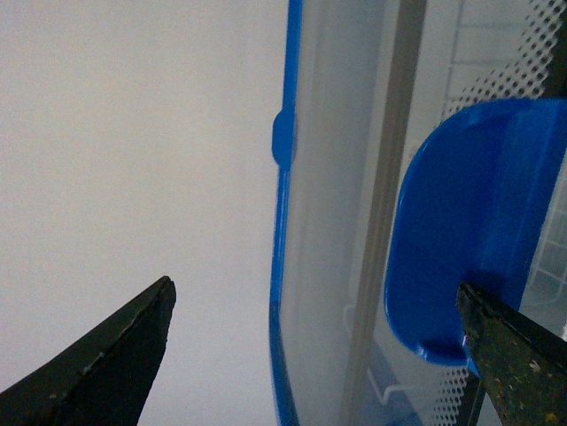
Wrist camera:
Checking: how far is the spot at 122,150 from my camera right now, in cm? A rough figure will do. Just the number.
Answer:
47
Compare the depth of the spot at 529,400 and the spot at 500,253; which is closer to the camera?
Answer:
spot at 529,400
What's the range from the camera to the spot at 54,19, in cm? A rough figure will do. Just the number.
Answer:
42
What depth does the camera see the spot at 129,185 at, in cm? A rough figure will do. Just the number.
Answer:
48
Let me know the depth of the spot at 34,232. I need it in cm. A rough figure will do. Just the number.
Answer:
48
